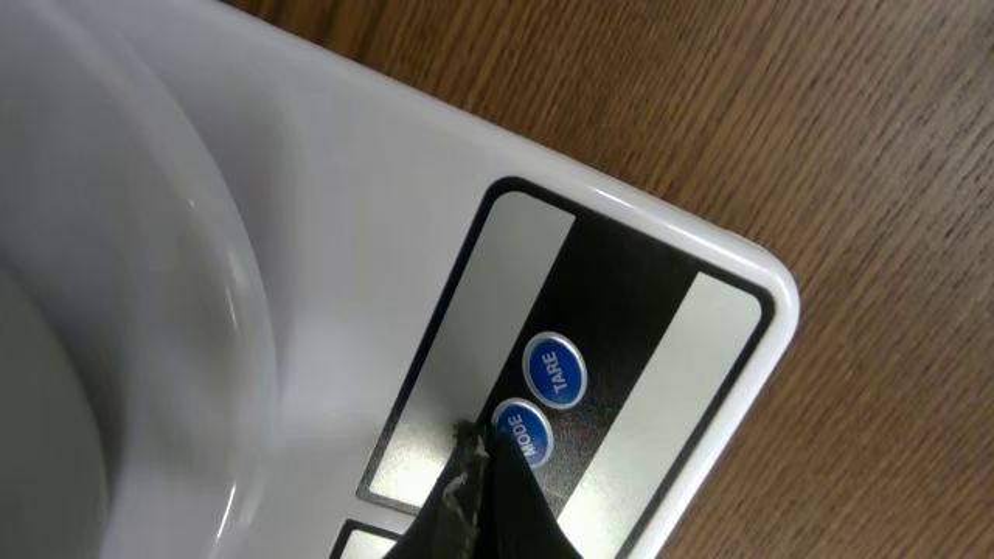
(1) Q: in the gripper's frame, how should the end effector translate to align with the white scale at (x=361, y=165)?
Solution: Left: 2.2 centimeters, then up: 5.3 centimeters
(2) What vertical jog, in the end effector's frame, puts the fingertips in line with the white bowl at (x=126, y=249)?
Solution: Up: 4.3 centimeters
(3) how much do i slide the jaws over and up or down so they're lined up on the blue button at (x=519, y=418)
Solution: Right: 0.5 centimeters, then up: 0.8 centimeters
(4) Where does the white bowl at (x=126, y=249) sit laterally compared with the fingertips?
Solution: Left: 5.5 centimeters
